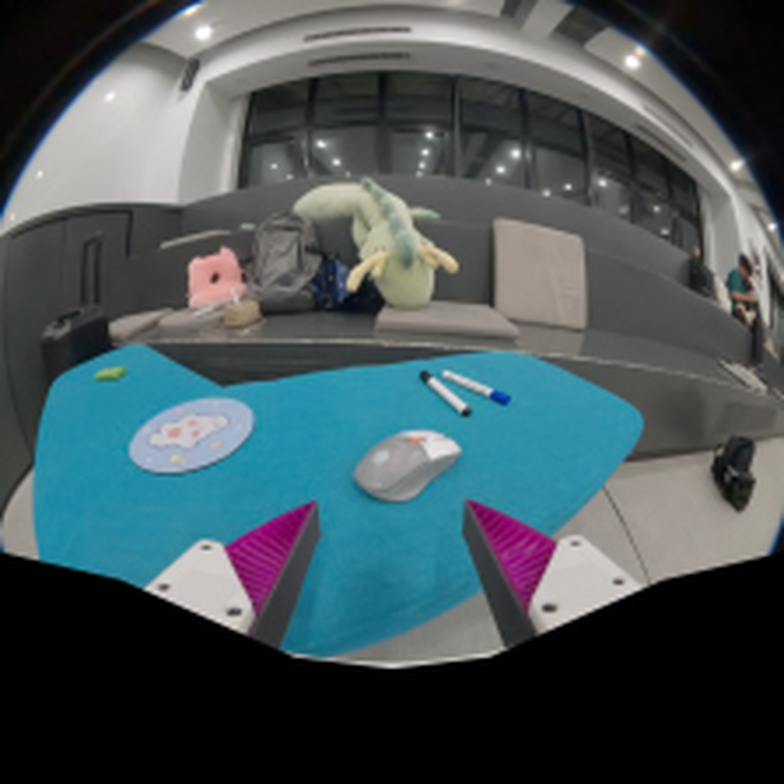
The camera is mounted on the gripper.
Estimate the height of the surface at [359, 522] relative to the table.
0.0 centimeters
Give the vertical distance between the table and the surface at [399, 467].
2.8 centimeters
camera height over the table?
21.5 centimeters
